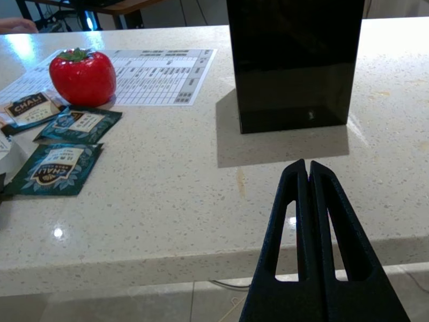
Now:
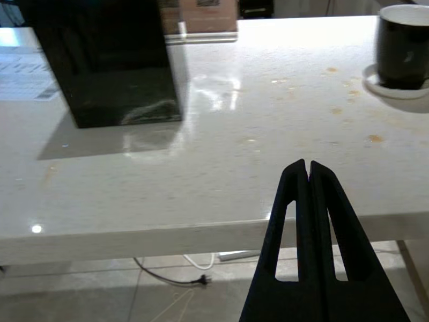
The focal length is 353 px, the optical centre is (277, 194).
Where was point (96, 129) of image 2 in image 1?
[259, 134]
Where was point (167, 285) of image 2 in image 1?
[223, 289]
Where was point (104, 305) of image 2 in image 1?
[163, 311]
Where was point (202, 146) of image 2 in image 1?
[382, 151]
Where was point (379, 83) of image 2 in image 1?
out of view
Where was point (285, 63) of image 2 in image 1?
[409, 65]
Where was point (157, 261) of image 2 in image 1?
hidden
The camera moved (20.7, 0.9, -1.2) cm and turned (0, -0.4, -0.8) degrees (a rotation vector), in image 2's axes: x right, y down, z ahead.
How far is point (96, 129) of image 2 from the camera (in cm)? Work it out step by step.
In image 1: (259, 134)
Lens distortion: small
Corrected for the turn = (259, 134) rotated by (0, 0.4, 0.8) degrees = (262, 134)
Parallax in x = 262 - 96 = 166 px
Pixels from centre = 262 - 277 = -15 px
Depth = (focal length * move right - pixels from centre * move ahead) / parallax = (353 * 20.7 - (-15) * (-1.2)) / 166 = (7307.1 - 18) / 166 = 7289.1 / 166 = 43.9 cm
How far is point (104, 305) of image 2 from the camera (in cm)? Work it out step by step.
In image 1: (163, 311)
Lens distortion: small
Corrected for the turn = (163, 311) rotated by (0, 0.4, 0.8) degrees = (164, 309)
Parallax in x = 164 - 104 = 60 px
Pixels from centre = 164 - 277 = -113 px
Depth = (focal length * move right - pixels from centre * move ahead) / parallax = (353 * 20.7 - (-113) * (-1.2)) / 60 = (7307.1 - 135.6) / 60 = 7171.5 / 60 = 119.5 cm
